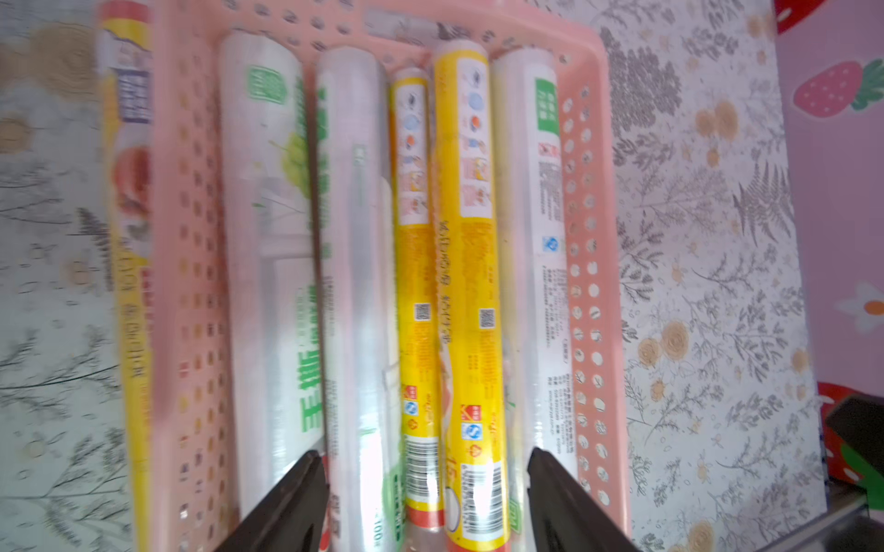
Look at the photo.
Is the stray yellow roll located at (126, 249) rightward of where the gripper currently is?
no
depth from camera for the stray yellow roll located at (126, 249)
6.3 inches
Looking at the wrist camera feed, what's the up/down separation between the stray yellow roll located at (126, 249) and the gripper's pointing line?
1.3 inches up
